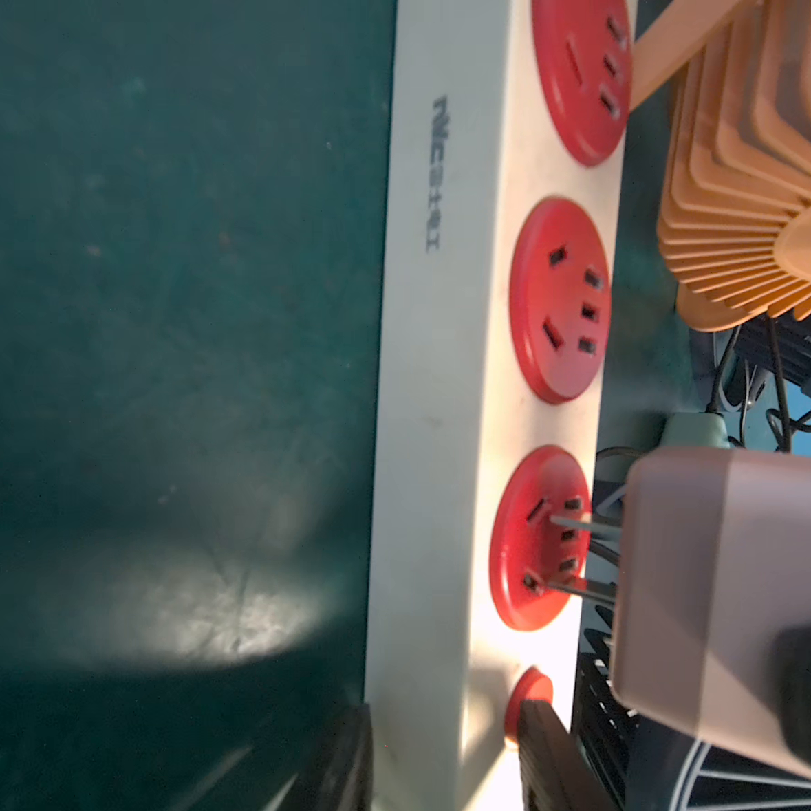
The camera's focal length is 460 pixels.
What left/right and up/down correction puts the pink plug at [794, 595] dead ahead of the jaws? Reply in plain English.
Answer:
0.05 metres to the right and 0.04 metres up in the gripper's own frame.
